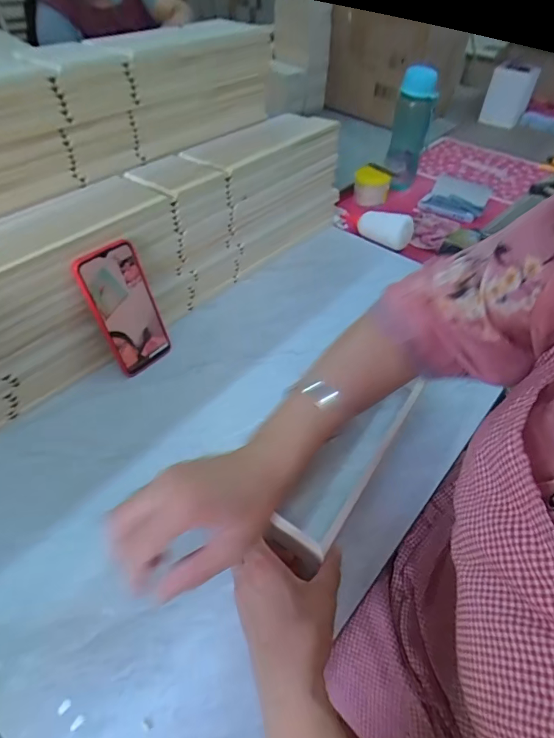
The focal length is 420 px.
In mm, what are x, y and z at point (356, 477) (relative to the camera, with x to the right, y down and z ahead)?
(88, 120, 467)

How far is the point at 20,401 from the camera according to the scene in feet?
1.659

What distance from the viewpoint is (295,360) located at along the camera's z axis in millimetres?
602

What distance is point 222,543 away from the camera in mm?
291

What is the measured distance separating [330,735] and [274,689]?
0.144ft

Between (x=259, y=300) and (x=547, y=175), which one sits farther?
(x=547, y=175)

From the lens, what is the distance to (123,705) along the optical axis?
1.094 ft

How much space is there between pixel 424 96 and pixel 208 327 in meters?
0.678

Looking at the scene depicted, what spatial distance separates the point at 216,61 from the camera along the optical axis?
61.6 cm

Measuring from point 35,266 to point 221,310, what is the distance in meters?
0.276

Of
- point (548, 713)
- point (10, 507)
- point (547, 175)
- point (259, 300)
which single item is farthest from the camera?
point (547, 175)

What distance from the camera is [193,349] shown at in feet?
1.960

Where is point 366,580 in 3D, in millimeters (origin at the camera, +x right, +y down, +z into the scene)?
(86, 202, 403)

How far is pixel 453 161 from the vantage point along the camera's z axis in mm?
1128

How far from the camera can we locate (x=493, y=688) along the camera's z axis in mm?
218

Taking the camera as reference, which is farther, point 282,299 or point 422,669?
point 282,299

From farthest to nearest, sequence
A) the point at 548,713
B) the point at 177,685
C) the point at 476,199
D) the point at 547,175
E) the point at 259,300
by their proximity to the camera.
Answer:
the point at 547,175 → the point at 476,199 → the point at 259,300 → the point at 177,685 → the point at 548,713

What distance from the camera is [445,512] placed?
515mm

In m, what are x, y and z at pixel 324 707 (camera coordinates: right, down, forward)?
(0.031, 0.223, 0.276)

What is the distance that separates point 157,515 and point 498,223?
0.923m

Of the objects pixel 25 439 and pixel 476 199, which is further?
pixel 476 199

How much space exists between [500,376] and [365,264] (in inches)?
18.36

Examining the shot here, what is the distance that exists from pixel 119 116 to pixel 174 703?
639mm
